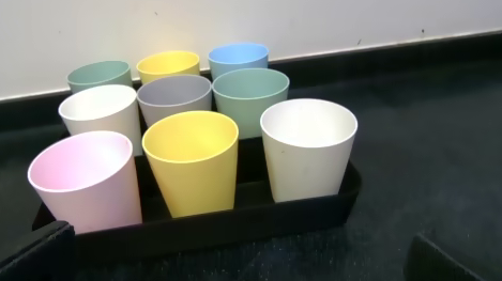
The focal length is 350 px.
Sliding the pink cup straight sideways out of the frame, which way is the longer trip, left or right?
Right.
Assuming x increases rightward, does the pink cup have a smaller x-coordinate than the image's centre pixel?
Yes.
